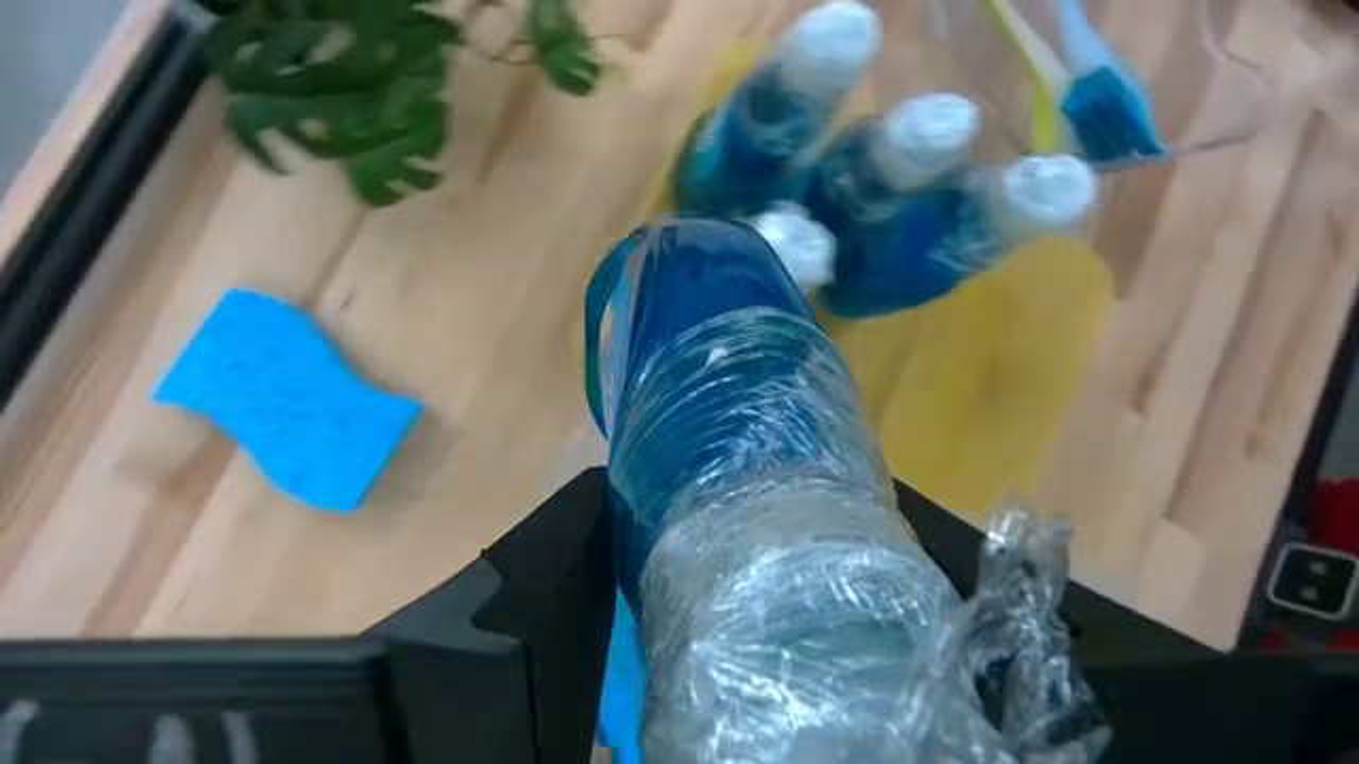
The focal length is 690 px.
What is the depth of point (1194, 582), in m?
0.471
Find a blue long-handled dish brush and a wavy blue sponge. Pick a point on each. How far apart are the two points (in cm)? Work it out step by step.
Blue long-handled dish brush: at (1107, 105), depth ~ 37.7 cm
Wavy blue sponge: at (262, 374), depth ~ 32.4 cm
Gap across the image ~ 46.0 cm
Depth gap = 37.7 - 32.4 = 5.3 cm
Total distance = sqrt(gap across the image**2 + depth gap**2) = sqrt(46.0**2 + 5.3**2) = 46.3 cm
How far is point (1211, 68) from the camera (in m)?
0.488
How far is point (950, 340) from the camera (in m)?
0.431
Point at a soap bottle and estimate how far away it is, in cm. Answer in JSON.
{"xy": [965, 221], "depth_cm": 28.7}
